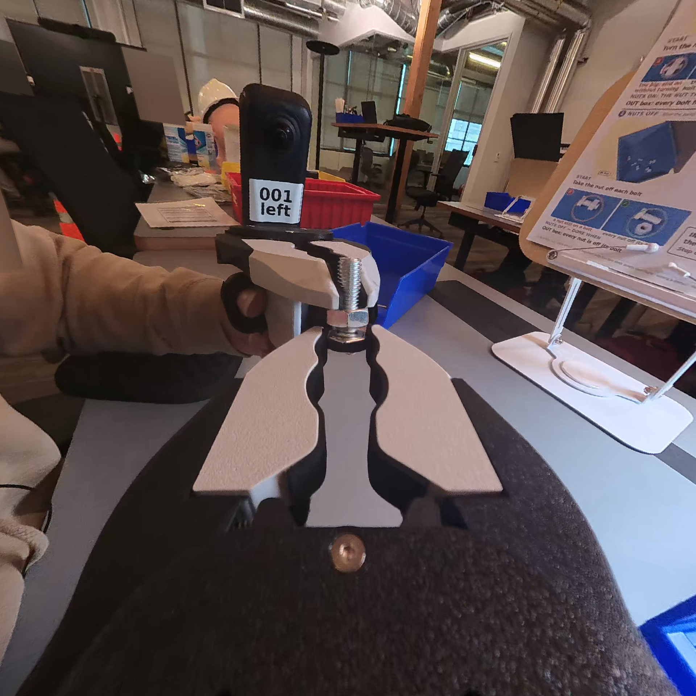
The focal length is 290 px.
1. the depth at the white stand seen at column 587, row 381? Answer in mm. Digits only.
416
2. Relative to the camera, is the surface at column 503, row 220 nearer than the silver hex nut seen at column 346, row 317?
no
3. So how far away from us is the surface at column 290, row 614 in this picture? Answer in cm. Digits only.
4.3
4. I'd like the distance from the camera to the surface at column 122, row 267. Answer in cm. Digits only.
31.4
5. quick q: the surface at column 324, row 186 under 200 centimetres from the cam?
yes
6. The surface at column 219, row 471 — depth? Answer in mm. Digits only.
67
